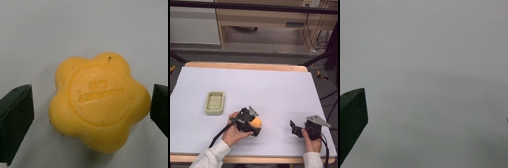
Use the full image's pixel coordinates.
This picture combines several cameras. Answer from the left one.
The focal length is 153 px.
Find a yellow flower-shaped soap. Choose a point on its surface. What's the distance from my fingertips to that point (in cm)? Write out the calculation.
Where the fingertips would meet: at (89, 94), depth: about 11.4 cm
Yellow flower-shaped soap: at (99, 101), depth: about 8.8 cm
Forward = object depth - fingertip depth = 8.8 - 11.4 = -2.6 cm
Right of the fingertips: about 0.4 cm
Down from the fingertips: about 0.3 cm
Total distance = sqrt(forward^2 + right^2 + down^2) = sqrt((-2.6)^2 + 0.4^2 + 0.3^2) = 2.6 cm
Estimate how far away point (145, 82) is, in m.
0.131
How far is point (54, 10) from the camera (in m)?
0.155
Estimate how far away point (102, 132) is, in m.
0.084
